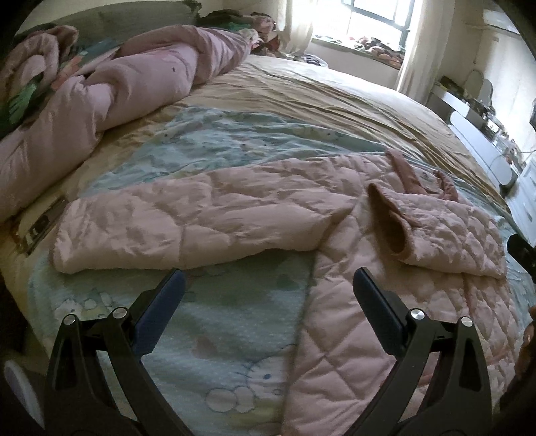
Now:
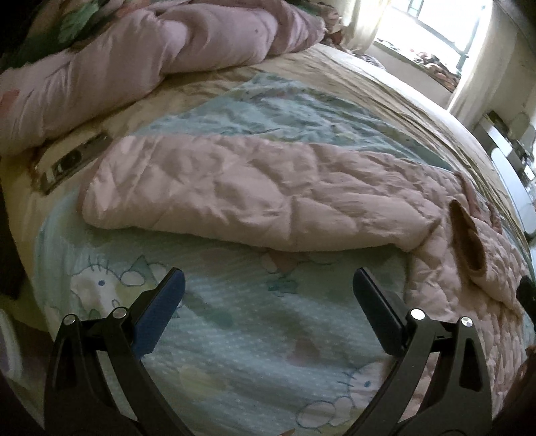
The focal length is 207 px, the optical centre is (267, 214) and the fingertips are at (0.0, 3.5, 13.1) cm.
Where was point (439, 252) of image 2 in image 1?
[345, 244]
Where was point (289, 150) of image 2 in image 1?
[186, 185]
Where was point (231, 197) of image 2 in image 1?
[137, 237]
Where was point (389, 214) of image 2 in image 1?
[266, 222]
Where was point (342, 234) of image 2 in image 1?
[218, 250]
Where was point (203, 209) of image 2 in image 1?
[119, 250]
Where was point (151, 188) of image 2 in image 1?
[90, 240]
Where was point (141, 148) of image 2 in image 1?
[85, 209]
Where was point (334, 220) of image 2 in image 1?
[210, 239]
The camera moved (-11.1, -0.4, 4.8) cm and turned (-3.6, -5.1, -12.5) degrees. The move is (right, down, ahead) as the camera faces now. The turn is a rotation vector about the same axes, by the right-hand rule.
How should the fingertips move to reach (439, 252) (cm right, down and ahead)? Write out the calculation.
In image 1: (345, 244)
Lens distortion: too large to triangulate
Depth by eye ≈ 19.6 cm
Right of the camera ≈ 22.3 cm
Down from the camera ≈ 5.0 cm
Offset = (right, down, depth) - fingertips = (22.3, 5.0, 19.6) - (0.0, 3.5, 13.1) = (22.3, 1.5, 6.5) cm
Between the fingers? no
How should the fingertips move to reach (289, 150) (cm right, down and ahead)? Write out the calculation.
In image 1: (186, 185)
Lens distortion: too large to triangulate
Depth by eye ≈ 25.9 cm
Right of the camera ≈ 2.9 cm
Down from the camera ≈ -8.3 cm
Offset = (right, down, depth) - fingertips = (2.9, -8.3, 25.9) - (0.0, 3.5, 13.1) = (2.9, -11.8, 12.8) cm
Between the fingers? no
